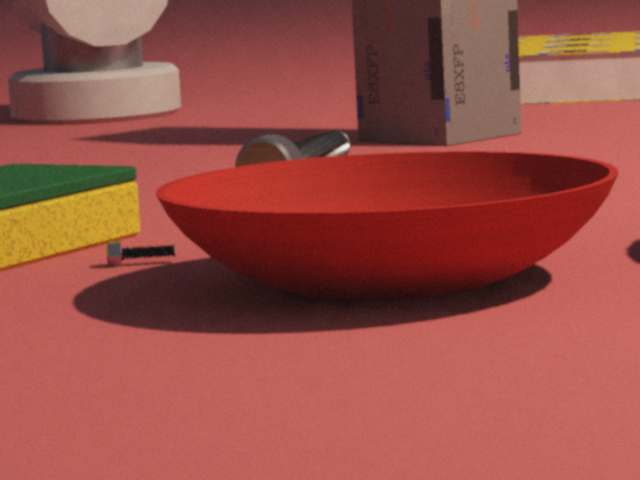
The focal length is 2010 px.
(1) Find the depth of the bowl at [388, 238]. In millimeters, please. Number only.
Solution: 648
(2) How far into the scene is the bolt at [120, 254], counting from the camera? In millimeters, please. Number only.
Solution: 790
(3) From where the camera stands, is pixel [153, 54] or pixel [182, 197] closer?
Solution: pixel [182, 197]
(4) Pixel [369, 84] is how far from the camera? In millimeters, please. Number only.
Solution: 1193
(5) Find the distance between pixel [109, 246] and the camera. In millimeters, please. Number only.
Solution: 791
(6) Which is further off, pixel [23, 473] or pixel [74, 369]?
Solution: pixel [74, 369]
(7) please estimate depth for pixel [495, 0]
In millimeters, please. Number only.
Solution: 1176
